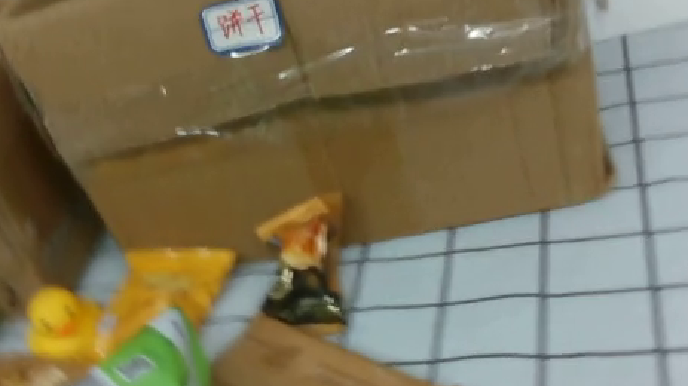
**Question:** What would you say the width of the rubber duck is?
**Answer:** 1.5 inches.

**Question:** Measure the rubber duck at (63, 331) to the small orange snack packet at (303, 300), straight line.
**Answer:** 5.4 inches.

